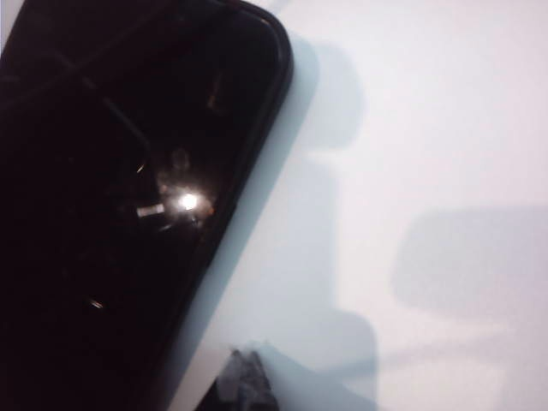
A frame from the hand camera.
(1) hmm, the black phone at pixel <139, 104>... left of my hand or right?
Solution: Left
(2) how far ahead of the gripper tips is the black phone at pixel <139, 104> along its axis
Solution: 4.3 centimetres
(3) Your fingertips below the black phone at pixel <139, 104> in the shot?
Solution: Yes
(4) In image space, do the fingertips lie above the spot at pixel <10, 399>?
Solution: Yes
